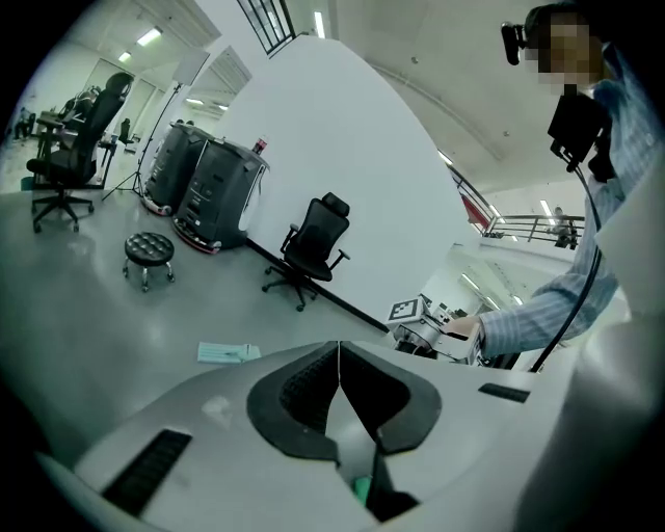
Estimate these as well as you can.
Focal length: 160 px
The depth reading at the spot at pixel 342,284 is 204 centimeters.
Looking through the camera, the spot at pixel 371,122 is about 150 centimeters away.
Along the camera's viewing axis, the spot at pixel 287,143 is 159 centimeters out.
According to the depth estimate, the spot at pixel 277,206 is 180 centimeters from the camera.
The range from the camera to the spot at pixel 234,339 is 83 centimeters.
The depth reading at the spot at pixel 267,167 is 148 centimeters.
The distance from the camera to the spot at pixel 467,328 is 18 centimeters.
